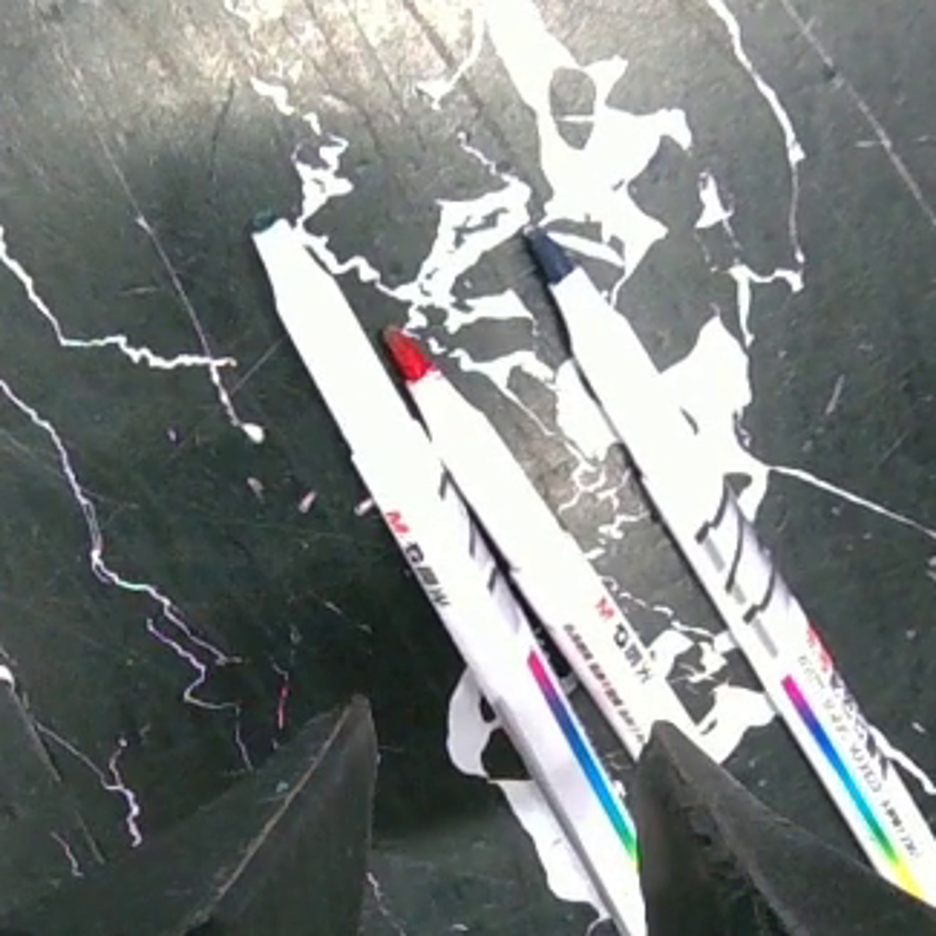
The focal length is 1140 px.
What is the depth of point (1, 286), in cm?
13.6
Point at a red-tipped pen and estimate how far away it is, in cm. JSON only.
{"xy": [413, 361], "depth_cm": 14.4}
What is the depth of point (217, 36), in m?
0.131
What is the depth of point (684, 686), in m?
0.173
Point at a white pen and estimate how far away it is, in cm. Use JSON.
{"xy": [695, 505], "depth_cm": 15.4}
